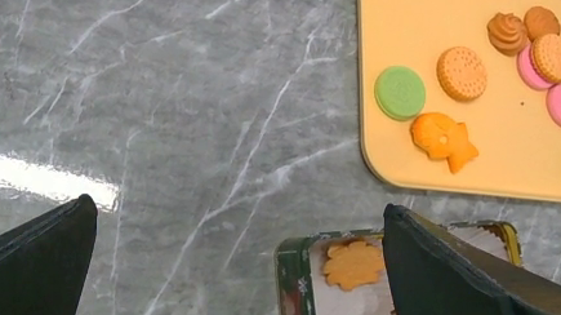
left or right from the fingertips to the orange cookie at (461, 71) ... right
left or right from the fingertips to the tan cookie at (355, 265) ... right
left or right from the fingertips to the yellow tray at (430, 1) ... right
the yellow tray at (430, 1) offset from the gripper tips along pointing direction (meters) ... 0.316
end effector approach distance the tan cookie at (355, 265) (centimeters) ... 8.3
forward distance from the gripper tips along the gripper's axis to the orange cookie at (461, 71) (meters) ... 0.251
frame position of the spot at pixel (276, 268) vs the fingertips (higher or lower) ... lower
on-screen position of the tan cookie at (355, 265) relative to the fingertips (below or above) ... below
